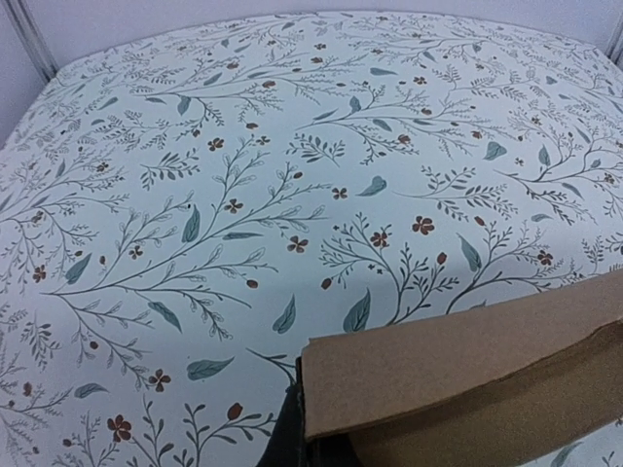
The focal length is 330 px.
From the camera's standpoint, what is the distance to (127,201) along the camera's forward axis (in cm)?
26.7

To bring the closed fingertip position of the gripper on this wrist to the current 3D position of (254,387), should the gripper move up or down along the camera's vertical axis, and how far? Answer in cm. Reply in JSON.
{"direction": "down", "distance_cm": 4.3}

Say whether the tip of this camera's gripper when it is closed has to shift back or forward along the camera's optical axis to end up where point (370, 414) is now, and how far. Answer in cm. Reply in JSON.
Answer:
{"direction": "back", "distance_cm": 2.7}

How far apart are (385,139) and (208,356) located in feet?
0.750

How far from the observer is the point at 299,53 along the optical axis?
0.384 meters

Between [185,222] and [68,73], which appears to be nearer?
[185,222]

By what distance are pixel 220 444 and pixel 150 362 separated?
0.233 ft

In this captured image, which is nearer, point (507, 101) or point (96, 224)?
point (96, 224)

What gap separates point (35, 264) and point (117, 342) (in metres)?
0.135

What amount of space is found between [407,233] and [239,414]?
16.5 cm

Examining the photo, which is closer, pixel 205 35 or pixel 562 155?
pixel 562 155

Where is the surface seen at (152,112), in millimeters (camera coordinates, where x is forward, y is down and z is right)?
(339, -134, -180)

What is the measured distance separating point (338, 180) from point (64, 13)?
23.85 inches

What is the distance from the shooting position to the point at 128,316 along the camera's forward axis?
0.209m

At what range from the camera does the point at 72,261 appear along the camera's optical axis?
9.31 inches

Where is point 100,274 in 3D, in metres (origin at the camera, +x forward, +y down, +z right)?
(0.228, 0.037, -0.166)

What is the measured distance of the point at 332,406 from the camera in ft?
0.238

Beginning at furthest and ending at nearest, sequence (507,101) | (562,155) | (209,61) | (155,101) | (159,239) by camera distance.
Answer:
(209,61)
(155,101)
(507,101)
(562,155)
(159,239)

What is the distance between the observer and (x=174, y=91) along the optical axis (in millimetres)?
358

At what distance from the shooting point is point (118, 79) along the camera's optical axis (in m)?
0.401

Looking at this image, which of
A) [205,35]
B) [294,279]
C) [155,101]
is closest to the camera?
[294,279]

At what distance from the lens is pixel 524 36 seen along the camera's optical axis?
43.0 cm

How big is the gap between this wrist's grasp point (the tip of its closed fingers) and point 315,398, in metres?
0.018

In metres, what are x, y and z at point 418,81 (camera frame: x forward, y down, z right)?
(0.339, -0.168, 0.125)

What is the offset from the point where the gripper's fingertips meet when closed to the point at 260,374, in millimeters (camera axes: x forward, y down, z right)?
(93, 35, -29)

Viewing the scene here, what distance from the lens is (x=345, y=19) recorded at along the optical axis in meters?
0.443

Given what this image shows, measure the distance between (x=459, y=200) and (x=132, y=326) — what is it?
26.4cm
